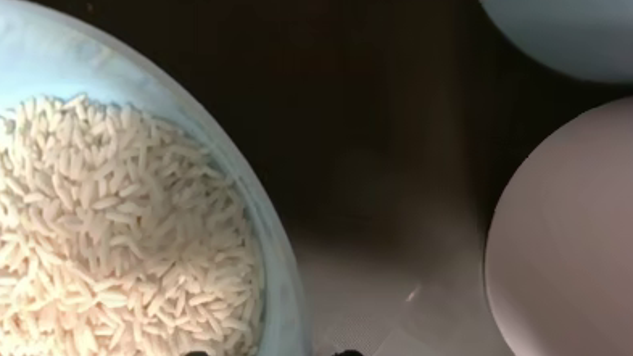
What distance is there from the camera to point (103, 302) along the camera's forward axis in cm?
12.2

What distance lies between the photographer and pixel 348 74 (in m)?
0.125

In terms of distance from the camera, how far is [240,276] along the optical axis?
0.122 meters

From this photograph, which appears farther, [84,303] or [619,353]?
[84,303]

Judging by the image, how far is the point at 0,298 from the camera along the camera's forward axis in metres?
0.123

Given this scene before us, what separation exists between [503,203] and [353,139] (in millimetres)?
37

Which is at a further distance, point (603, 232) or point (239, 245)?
point (239, 245)

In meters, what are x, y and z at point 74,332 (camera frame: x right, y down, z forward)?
(-0.060, 0.038, 0.123)

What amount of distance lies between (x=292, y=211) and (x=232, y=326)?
0.101 feet

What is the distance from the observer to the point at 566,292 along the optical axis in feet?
0.329

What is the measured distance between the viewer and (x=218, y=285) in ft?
0.398

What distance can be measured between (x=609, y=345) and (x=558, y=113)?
5.6cm

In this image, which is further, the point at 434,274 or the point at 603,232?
the point at 434,274

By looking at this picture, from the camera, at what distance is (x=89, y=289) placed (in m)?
0.122

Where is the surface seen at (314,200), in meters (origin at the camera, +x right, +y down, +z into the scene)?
(-0.001, 0.006, 0.128)

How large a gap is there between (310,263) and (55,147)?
6.6 cm

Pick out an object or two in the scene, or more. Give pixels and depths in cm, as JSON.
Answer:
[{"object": "white rice", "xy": [78, 273], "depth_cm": 12.1}]

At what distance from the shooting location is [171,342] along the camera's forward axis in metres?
0.121
